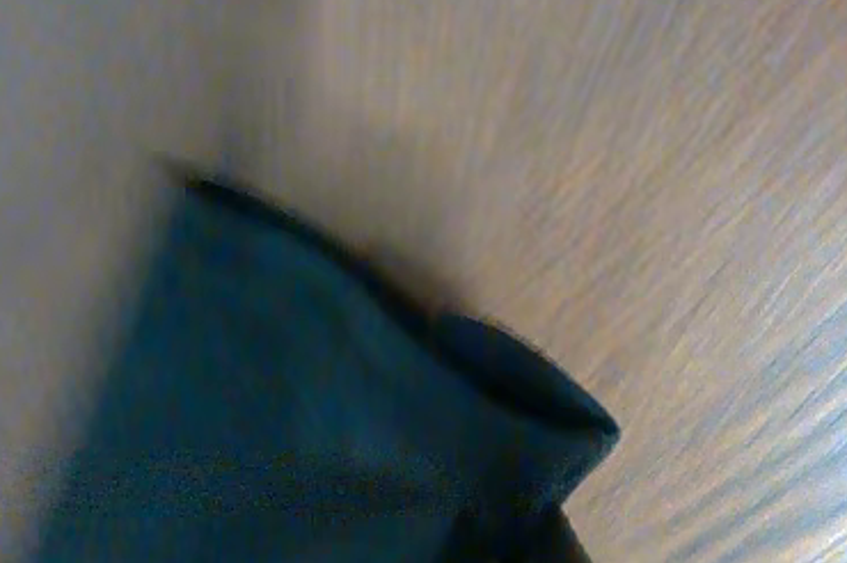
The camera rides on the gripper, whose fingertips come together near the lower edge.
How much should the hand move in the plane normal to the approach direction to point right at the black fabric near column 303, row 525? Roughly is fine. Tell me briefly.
You'd move 4 centimetres to the left and 4 centimetres down.
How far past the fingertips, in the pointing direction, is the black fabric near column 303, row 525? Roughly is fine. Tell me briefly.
5 centimetres or so.
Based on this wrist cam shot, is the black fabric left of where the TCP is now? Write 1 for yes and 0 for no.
1
